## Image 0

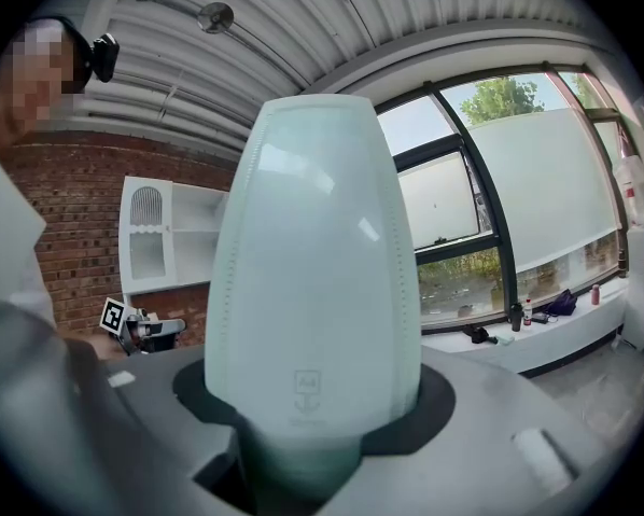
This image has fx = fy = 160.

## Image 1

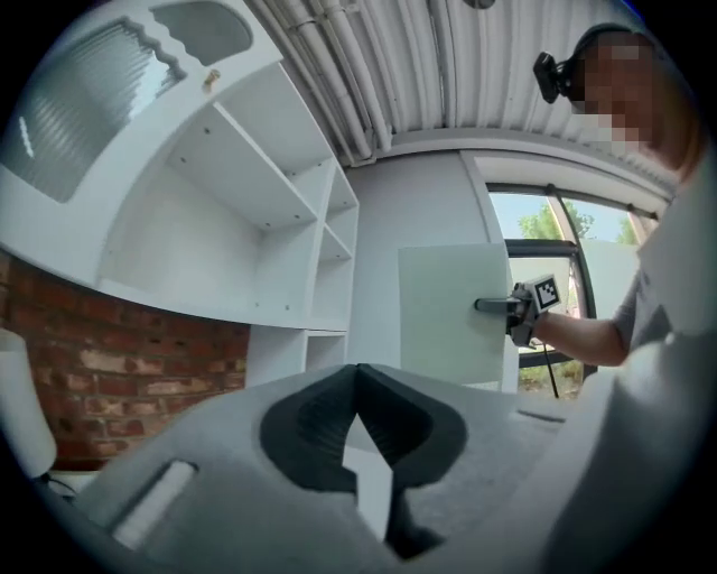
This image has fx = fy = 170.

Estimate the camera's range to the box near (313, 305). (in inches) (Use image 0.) 2.7 in
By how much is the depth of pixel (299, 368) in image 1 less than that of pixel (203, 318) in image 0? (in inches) 24.3 in
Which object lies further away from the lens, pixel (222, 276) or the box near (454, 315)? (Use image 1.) pixel (222, 276)
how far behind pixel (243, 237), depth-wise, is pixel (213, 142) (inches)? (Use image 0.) 41.2 in
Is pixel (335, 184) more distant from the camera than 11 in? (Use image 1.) yes
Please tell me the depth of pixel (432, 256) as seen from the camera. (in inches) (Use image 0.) 45.3 in
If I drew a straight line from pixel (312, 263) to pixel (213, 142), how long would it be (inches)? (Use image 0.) 70.4 in
